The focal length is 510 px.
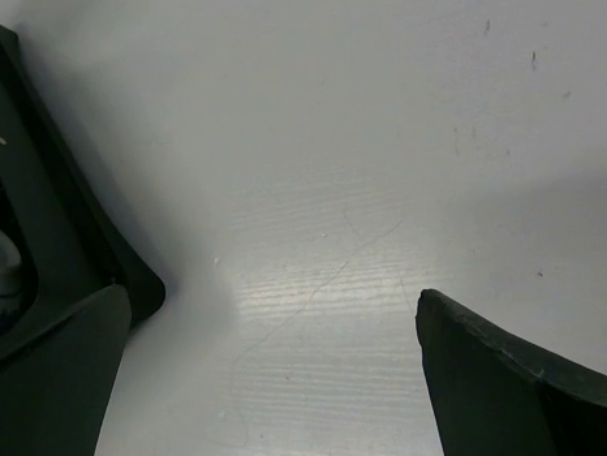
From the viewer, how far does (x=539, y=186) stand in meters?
0.281

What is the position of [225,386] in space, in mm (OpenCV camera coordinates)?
(-54, 109, 350)

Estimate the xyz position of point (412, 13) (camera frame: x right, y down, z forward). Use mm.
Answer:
(71, -140, 338)

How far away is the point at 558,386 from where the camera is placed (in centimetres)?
7.8

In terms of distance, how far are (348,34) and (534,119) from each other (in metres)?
0.141

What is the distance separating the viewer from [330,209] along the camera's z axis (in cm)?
33.9

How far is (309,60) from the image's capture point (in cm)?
36.9

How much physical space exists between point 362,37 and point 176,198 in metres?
0.185

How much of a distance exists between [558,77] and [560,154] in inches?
1.77

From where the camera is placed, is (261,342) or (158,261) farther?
(158,261)

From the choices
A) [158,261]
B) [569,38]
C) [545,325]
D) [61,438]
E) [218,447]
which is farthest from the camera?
[158,261]

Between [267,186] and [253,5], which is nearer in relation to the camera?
[267,186]

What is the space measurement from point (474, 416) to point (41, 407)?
0.279 feet

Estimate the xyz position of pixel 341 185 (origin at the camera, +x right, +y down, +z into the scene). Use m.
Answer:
(0.025, -0.028, 0.338)

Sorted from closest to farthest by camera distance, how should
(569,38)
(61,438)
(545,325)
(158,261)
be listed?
(61,438)
(545,325)
(569,38)
(158,261)

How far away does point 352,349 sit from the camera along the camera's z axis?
313 millimetres

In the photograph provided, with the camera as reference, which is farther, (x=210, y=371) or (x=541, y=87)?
(x=210, y=371)

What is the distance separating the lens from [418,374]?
0.292 metres

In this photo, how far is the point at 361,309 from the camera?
31.5cm

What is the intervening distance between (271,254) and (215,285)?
0.051m

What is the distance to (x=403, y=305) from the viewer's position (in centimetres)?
30.4

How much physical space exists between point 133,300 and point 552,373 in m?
0.319

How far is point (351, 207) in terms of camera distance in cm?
33.2
